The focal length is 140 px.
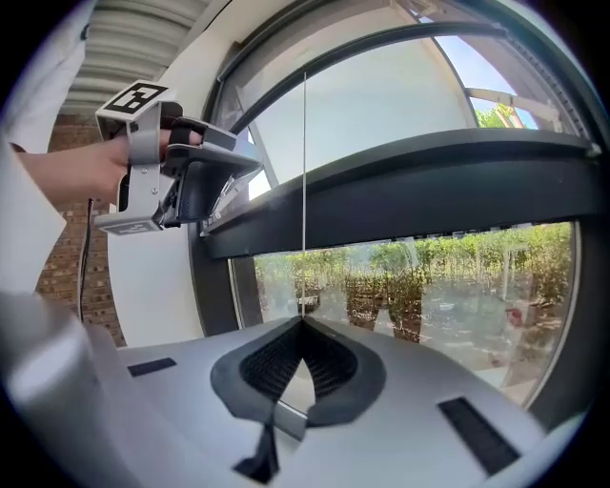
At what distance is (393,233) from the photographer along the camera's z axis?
0.130 metres

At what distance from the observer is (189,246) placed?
1.225 feet

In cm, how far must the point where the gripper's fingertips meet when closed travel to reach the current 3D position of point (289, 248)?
11.0

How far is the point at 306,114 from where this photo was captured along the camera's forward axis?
0.439 m

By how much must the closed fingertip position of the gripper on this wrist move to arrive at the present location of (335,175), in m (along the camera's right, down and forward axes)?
(0.039, -0.128, 0.040)

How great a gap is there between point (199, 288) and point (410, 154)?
54.4cm

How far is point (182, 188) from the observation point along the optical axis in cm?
12.8

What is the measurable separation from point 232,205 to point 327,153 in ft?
1.283

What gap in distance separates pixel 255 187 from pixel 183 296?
0.480 m

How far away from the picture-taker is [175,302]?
33.0 cm

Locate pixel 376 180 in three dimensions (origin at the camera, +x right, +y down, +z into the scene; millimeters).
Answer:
(74, -67, 134)

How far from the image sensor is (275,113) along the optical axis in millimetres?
481

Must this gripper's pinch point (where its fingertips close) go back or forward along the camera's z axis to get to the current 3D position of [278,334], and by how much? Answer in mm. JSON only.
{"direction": "back", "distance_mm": 29}

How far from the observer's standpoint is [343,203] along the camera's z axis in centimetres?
15.7

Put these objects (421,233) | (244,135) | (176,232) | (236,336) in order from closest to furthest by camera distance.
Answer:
(236,336) < (421,233) < (176,232) < (244,135)

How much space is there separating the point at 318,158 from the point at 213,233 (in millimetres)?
445

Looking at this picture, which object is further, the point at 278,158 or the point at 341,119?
the point at 278,158

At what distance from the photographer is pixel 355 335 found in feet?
0.248

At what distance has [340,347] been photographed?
66mm

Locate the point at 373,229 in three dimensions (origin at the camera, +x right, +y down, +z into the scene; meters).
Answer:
(0.070, -0.016, 0.141)

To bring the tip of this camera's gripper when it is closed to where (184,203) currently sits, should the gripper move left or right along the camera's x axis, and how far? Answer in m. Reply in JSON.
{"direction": "left", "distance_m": 0.130}

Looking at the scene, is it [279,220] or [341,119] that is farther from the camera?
[341,119]

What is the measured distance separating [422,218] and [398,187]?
0.126 ft

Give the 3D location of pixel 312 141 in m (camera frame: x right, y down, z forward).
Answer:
(0.026, -0.392, 0.480)

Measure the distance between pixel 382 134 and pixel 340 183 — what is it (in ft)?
1.347

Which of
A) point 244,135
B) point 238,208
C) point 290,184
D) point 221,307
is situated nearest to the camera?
point 290,184

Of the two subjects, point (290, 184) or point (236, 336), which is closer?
point (236, 336)
